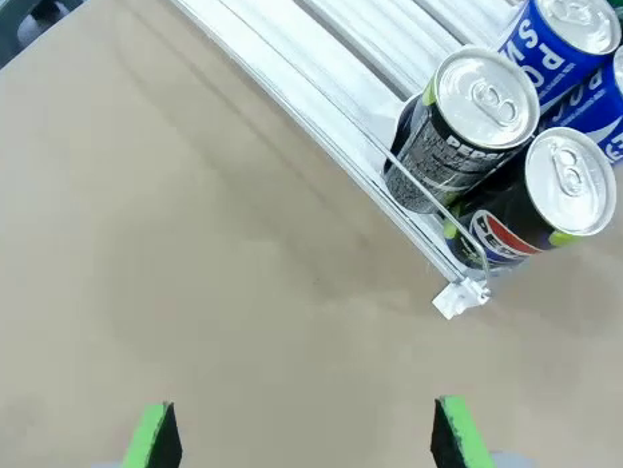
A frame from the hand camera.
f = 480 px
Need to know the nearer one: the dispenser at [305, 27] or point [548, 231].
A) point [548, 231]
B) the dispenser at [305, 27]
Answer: A
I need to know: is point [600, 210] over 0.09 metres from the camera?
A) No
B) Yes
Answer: B
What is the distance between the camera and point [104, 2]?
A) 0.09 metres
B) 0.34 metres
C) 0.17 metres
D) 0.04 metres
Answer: B
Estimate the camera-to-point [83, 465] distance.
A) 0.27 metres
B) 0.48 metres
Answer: A
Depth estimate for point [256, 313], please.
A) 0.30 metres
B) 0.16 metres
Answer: A
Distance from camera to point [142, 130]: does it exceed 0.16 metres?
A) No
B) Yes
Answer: B
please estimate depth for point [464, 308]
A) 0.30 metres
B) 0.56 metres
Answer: A
